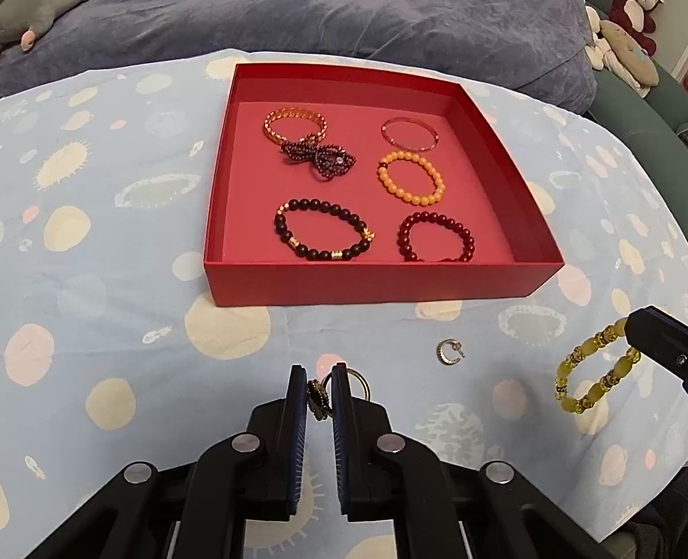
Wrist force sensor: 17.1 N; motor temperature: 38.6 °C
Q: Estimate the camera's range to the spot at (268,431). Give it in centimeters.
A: 8.5
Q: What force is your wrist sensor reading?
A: My wrist force sensor reads 17.1 N.
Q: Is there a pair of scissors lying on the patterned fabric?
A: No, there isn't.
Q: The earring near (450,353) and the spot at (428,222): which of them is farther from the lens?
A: spot at (428,222)
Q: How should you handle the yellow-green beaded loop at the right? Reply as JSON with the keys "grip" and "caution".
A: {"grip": "pinch lightly on the beads", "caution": "avoid pulling or stretching the strand"}
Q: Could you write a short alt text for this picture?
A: Robot grippers handle jewelry near an open red box of bracelets on a spotted light blue cloth.
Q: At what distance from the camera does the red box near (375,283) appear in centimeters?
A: 20.9
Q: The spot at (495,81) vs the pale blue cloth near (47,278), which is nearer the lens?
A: pale blue cloth near (47,278)
